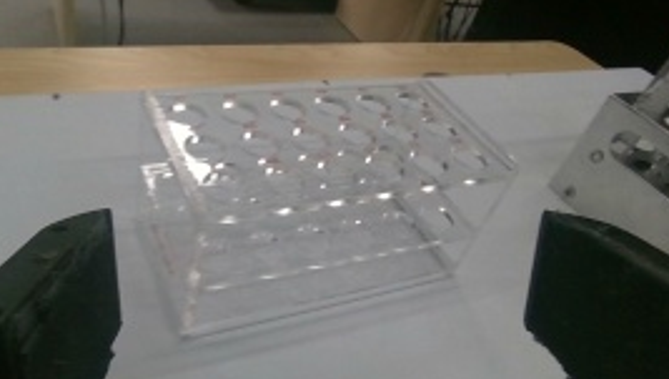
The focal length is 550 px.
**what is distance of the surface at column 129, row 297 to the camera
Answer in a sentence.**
The depth at the surface at column 129, row 297 is 232mm.

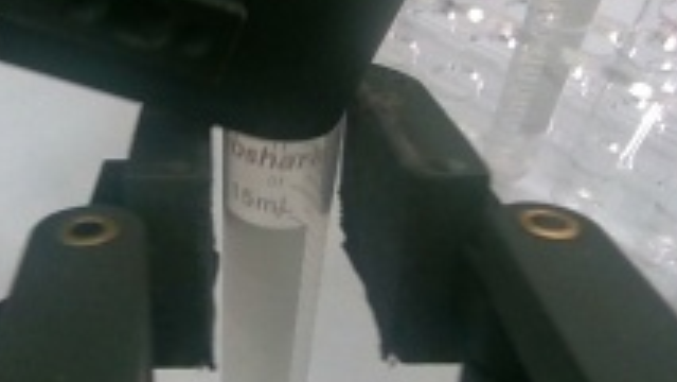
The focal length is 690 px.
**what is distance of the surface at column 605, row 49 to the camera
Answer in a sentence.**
The depth at the surface at column 605, row 49 is 185mm.

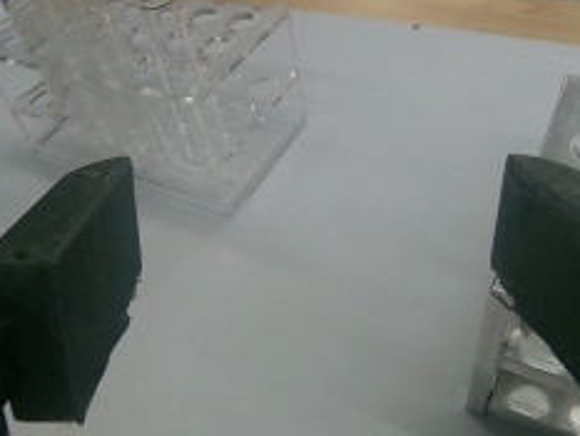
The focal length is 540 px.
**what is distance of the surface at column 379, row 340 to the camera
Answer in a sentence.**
The depth at the surface at column 379, row 340 is 215mm.

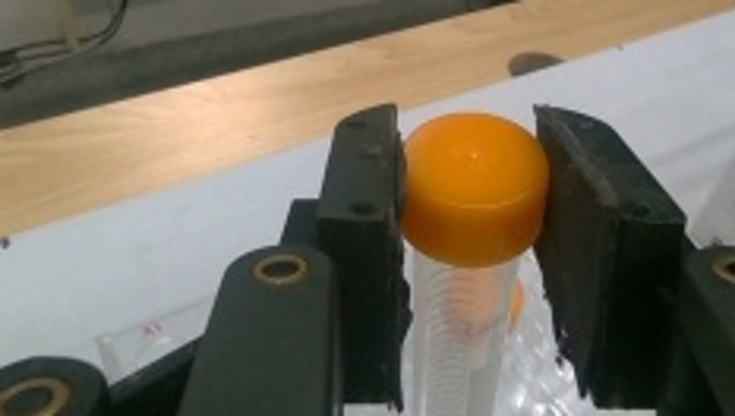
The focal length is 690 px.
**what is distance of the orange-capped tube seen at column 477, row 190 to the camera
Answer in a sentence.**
The depth at the orange-capped tube seen at column 477, row 190 is 98mm.

